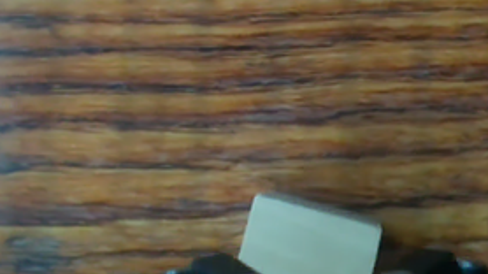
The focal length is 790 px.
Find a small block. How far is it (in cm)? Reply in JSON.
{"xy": [309, 248], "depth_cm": 35.8}
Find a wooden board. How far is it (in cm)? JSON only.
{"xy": [474, 50], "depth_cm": 42.6}
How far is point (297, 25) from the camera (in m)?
0.431
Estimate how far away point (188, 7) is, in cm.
43.4
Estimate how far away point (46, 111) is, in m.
0.428
